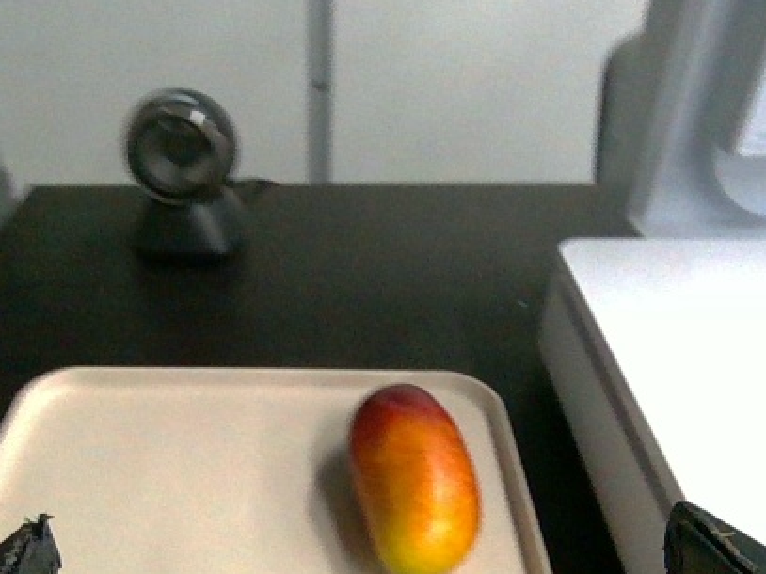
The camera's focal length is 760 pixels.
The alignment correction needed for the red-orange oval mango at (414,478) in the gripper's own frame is 0.052 m to the right and 0.162 m down.
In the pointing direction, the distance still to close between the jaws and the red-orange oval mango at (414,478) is 0.205 m.
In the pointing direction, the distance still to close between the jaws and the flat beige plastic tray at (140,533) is 0.225 m.
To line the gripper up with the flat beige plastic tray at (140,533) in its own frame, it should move 0.087 m to the left and 0.215 m down.
